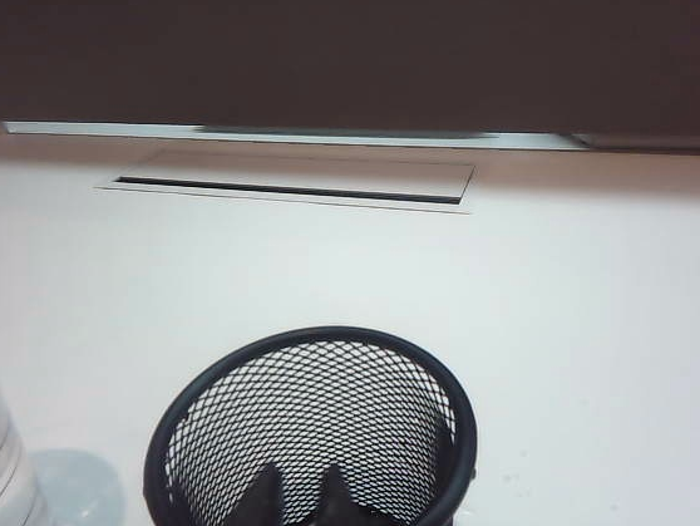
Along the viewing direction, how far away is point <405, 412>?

Point <405, 412> has a depth from the camera of 184 mm.

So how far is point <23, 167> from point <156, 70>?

Taking depth into account, point <23, 167> and point <156, 70> are 199 mm apart.

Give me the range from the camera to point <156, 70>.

The distance from the camera to point <156, 70> is 689 mm.

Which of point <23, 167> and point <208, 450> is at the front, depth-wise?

In the comparison between point <23, 167> and point <208, 450>, the closer to the camera is point <208, 450>.

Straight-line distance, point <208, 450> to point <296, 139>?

In the real scene, point <208, 450> and point <296, 139> are separated by 561 mm, point to point.

